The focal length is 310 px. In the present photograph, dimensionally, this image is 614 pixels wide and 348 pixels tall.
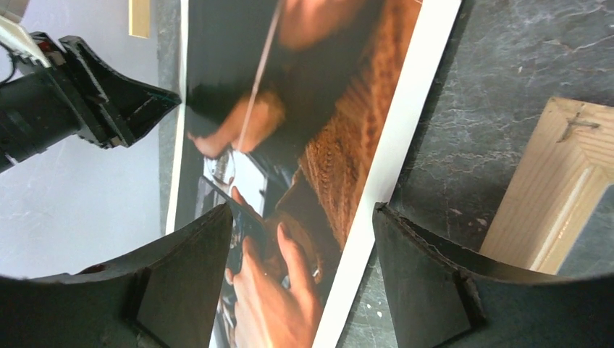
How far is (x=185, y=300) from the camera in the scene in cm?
9.1

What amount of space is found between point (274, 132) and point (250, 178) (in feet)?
0.170

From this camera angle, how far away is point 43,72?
0.813ft

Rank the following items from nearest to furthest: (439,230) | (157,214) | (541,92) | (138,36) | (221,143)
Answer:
(541,92), (439,230), (221,143), (138,36), (157,214)

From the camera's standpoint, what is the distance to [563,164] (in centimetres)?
8.8

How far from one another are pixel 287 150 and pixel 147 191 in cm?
41.9

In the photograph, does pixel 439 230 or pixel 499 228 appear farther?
pixel 439 230

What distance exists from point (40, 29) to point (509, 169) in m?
0.540

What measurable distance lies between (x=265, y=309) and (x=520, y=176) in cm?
22.1

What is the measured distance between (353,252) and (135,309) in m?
0.132

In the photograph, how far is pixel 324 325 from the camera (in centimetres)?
20.4

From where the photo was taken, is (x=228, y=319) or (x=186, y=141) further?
(x=186, y=141)

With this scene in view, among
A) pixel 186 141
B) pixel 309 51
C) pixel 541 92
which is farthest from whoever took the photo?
pixel 186 141

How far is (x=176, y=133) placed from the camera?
388mm

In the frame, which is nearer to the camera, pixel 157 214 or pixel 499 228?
pixel 499 228

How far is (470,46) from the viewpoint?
0.123m

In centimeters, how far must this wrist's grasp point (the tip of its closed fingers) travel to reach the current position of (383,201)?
4.3

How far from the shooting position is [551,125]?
90 millimetres

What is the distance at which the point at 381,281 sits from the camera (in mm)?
165

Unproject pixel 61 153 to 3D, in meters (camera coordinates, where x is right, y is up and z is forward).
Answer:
(-0.353, 0.032, 0.449)

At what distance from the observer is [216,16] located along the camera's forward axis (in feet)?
0.934

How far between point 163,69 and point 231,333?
0.334 metres

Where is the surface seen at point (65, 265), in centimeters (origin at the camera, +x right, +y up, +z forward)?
(-37.6, -14.2, 48.6)

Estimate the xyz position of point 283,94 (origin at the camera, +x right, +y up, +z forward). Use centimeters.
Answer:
(-1.5, 5.6, 21.7)

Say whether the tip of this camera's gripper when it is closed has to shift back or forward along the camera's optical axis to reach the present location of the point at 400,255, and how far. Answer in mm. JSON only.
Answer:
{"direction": "back", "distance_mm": 42}

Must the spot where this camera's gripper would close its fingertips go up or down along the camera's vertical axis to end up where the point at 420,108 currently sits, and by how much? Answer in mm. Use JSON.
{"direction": "up", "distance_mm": 47}

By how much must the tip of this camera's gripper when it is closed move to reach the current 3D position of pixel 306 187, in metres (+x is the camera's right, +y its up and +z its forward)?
(0.002, 0.009, 0.057)
